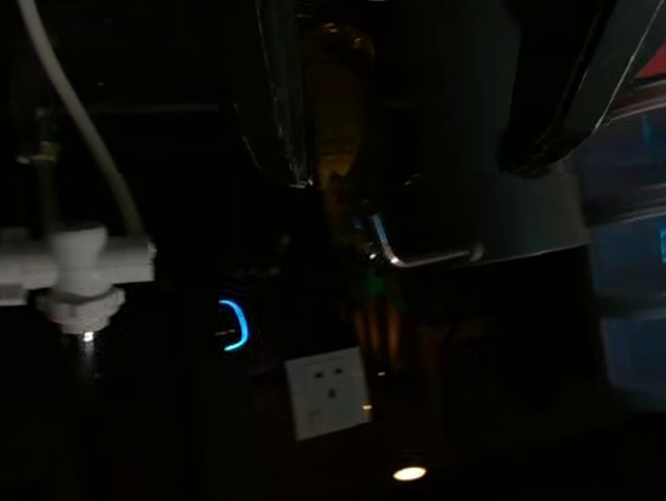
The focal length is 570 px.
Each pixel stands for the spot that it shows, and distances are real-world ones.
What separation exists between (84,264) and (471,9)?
34.0 cm

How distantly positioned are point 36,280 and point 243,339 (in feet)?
0.892

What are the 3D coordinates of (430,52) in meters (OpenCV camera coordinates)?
(0.080, -0.162, 0.460)

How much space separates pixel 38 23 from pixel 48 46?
0.017 meters

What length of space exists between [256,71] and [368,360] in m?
0.547

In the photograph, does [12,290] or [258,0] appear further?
[12,290]

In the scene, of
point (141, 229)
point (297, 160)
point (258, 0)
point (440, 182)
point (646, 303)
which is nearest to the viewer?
point (258, 0)

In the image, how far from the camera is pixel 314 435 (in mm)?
578

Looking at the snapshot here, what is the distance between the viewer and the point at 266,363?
56.9 centimetres

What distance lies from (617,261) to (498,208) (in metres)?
0.230

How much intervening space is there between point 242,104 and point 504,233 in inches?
15.00

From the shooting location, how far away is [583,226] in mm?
459

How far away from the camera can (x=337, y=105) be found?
0.555 metres

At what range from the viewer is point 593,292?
0.589 m

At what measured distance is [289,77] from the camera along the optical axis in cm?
8.2

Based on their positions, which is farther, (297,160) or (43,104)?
(43,104)

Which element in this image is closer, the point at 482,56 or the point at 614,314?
the point at 482,56

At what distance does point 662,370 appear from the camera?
559mm

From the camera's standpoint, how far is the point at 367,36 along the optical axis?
0.562m

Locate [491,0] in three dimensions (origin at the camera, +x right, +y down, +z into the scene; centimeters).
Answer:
(12.5, -19.6, 43.9)

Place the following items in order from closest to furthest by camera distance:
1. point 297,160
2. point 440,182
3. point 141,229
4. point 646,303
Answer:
point 297,160
point 141,229
point 440,182
point 646,303

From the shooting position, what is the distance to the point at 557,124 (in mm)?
83

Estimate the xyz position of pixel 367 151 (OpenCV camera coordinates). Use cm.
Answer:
(3.5, -10.0, 57.5)
